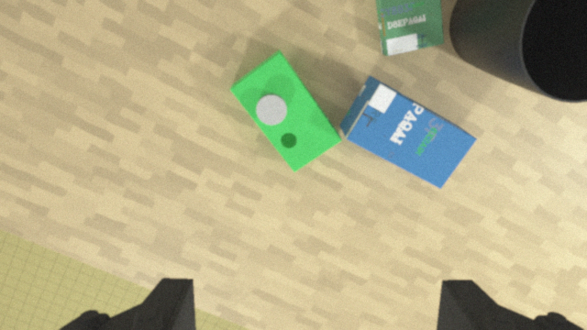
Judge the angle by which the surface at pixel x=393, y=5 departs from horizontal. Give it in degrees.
About 0 degrees
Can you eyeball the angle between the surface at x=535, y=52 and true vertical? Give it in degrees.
About 3 degrees
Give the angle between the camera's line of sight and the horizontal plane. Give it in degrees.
About 69 degrees
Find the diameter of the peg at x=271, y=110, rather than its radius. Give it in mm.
About 24 mm
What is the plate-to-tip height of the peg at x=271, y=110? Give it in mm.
About 8 mm
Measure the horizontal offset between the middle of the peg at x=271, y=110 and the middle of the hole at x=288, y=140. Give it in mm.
About 30 mm
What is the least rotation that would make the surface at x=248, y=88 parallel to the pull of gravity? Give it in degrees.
About 90 degrees
